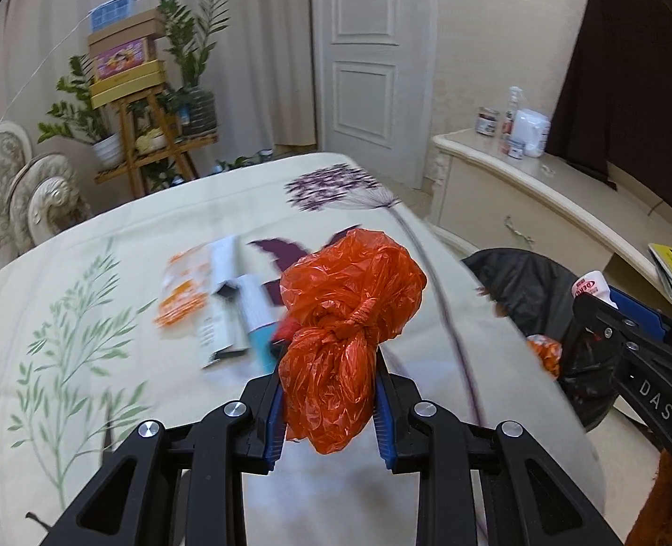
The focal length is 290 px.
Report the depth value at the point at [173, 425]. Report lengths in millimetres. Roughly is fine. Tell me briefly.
The point at [173, 425] is at a depth of 135 mm.

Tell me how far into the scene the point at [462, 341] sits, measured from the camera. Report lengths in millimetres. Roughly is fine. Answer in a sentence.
From the lens, the point at [462, 341] is about 174 mm away.

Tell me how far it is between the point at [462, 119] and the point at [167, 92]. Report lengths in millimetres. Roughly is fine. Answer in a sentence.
In the real scene, the point at [462, 119] and the point at [167, 92] are separated by 1340 mm, point to point.

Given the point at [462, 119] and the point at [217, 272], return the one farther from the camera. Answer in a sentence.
In this photo, of the point at [462, 119] and the point at [217, 272], the more distant one is the point at [462, 119].

